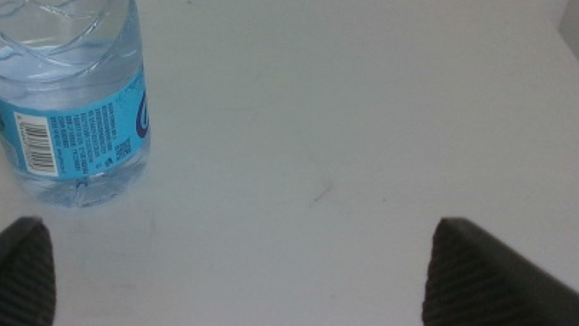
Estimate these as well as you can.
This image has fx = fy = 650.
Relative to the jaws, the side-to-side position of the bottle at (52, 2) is 6.1 centimeters left.
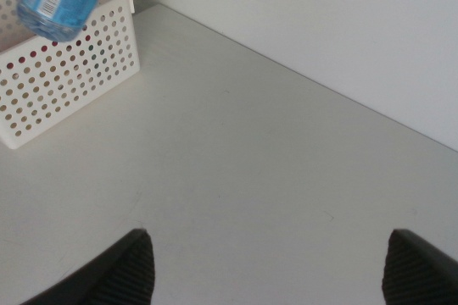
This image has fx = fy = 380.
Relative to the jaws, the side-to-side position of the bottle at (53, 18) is 20.5 centimeters left.
